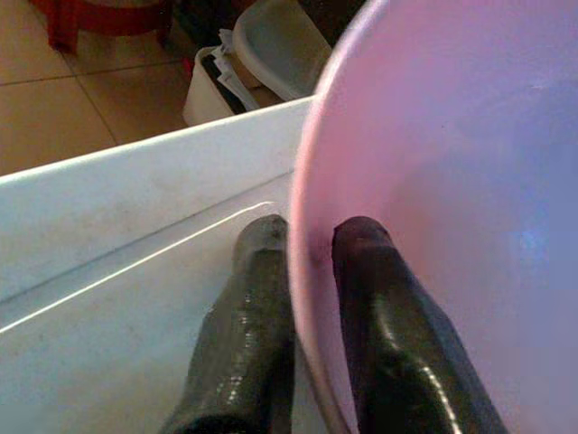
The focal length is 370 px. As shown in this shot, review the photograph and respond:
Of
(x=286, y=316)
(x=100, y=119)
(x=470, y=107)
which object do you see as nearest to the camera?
(x=286, y=316)

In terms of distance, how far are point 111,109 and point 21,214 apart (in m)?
0.954

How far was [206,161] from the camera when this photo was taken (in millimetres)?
103

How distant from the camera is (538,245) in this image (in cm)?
11.9

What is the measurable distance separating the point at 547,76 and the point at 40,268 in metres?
0.141

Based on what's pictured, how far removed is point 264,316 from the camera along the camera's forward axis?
0.061 meters

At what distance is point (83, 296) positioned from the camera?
8.2 cm

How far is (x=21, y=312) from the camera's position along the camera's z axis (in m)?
0.076

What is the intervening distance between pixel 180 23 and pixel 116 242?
118.6 centimetres

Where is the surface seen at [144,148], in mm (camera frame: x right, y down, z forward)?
(-36, -16, 92)

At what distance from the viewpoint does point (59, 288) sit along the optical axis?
0.080 m

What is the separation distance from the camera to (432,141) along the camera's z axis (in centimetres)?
10.8

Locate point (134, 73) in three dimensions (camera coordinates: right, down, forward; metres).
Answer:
(-0.416, -0.369, 0.980)

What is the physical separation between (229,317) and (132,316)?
3.8 cm

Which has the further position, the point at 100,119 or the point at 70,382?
the point at 100,119

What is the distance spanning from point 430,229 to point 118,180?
0.301 ft

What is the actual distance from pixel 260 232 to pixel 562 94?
0.099 metres

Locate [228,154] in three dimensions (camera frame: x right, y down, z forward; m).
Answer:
(-0.017, -0.017, 0.107)

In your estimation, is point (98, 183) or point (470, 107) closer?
point (98, 183)

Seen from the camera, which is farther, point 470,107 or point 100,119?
point 100,119

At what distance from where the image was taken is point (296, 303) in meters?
0.067

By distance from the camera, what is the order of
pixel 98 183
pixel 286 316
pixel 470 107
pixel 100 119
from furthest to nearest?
pixel 100 119, pixel 470 107, pixel 98 183, pixel 286 316

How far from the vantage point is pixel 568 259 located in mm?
118
